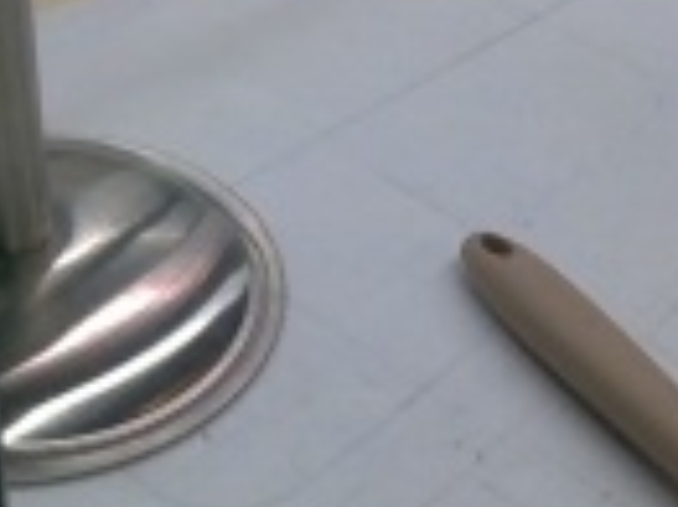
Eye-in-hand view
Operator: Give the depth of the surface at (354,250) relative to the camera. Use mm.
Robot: 349 mm.
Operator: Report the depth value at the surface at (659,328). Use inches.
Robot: 13 in.
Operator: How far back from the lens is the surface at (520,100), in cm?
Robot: 43 cm.
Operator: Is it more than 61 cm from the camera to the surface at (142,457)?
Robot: No.
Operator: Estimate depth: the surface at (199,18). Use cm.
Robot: 45 cm.
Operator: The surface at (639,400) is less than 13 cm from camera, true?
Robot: No.
